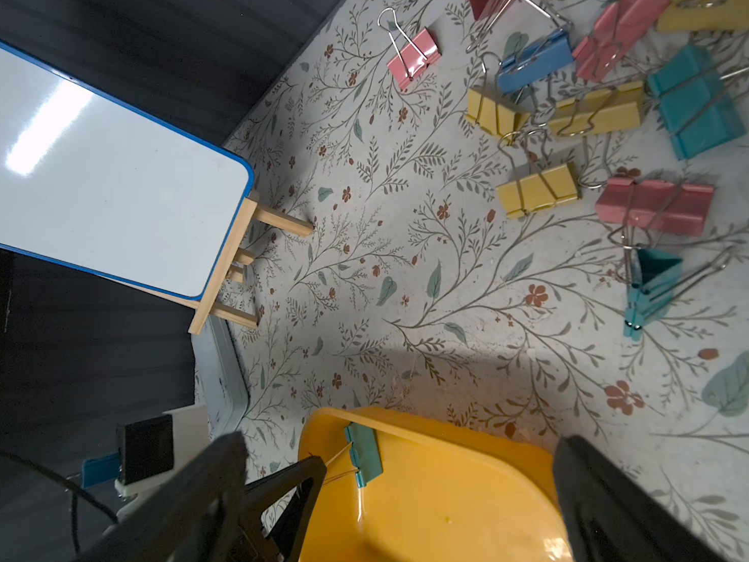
Query: From the camera's view, which side of the gripper is the yellow binder clip at (547,190) on, left or right?
(A) right
(B) left
Result: (A)
Query: If air were blown at the blue-framed whiteboard at (69,179) from the photo's middle outward, which way would the blue-framed whiteboard at (69,179) be pushed, right or left?
(A) right
(B) left
Result: (B)
